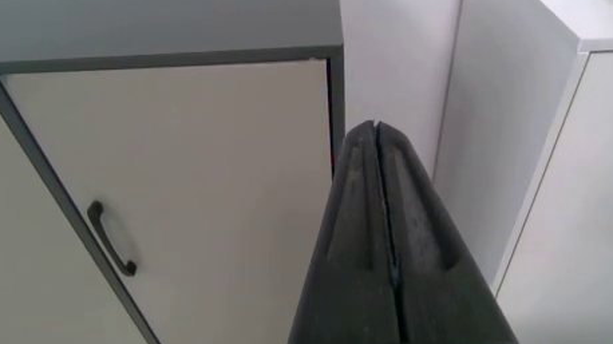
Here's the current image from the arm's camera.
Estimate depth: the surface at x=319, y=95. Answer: approximately 0.34 m
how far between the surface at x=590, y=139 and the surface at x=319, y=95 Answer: approximately 0.24 m
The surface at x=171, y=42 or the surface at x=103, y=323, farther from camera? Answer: the surface at x=103, y=323
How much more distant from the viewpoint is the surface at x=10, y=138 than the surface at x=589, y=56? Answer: approximately 0.06 m
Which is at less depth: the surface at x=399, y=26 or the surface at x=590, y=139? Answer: the surface at x=590, y=139
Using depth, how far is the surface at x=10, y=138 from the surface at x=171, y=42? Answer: approximately 0.15 m
